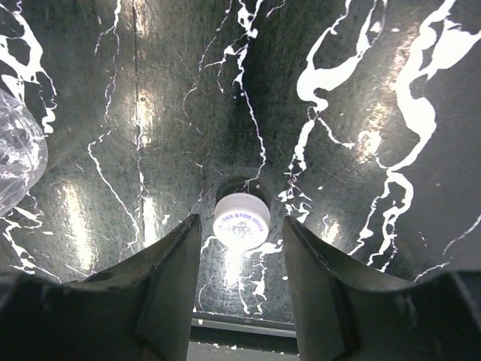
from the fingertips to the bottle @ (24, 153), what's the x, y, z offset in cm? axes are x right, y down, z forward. (-11.0, -3.5, -0.1)
